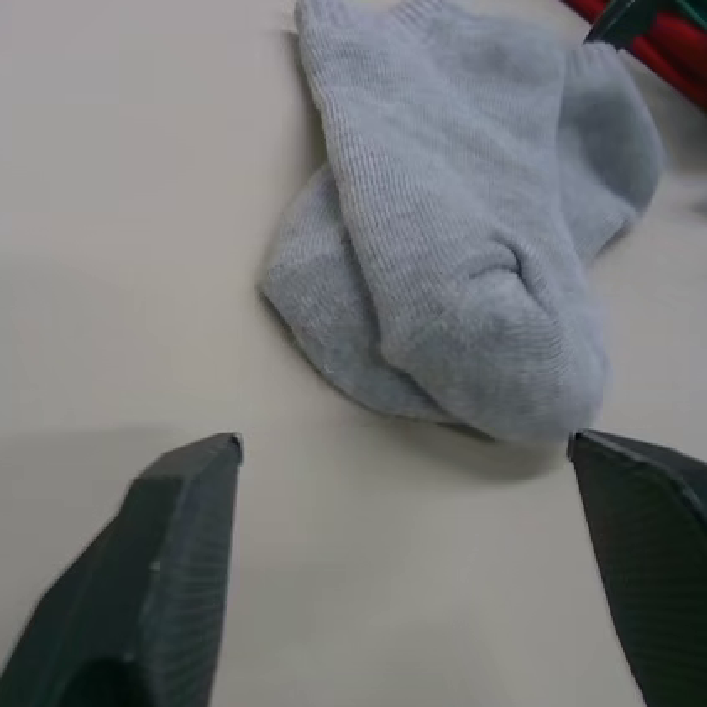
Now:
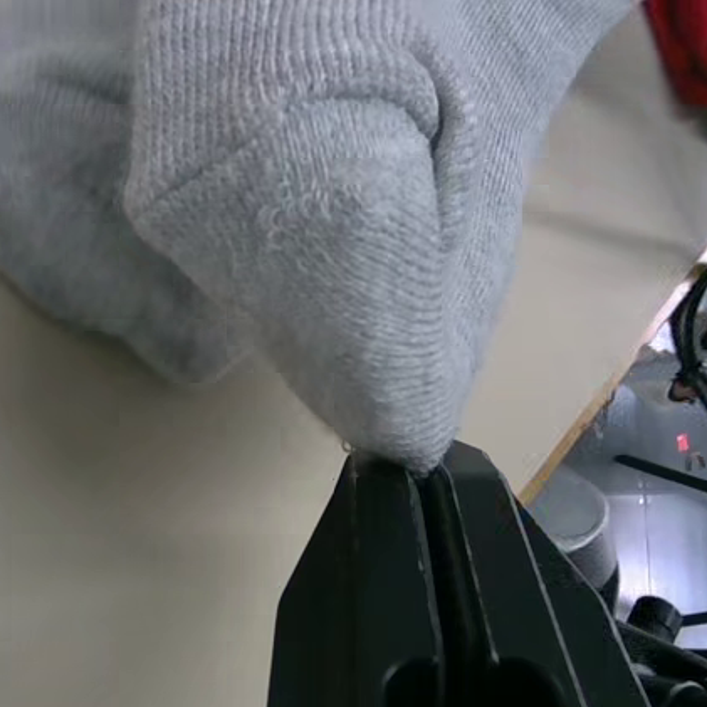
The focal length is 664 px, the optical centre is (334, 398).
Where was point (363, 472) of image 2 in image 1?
on the gripper
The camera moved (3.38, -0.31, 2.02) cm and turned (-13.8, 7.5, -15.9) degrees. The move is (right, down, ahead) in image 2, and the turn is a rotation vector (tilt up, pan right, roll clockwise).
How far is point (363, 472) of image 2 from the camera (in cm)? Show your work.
Match in image 1: it moves with the camera, so can't triangulate
Estimated depth ≈ 7.1 cm
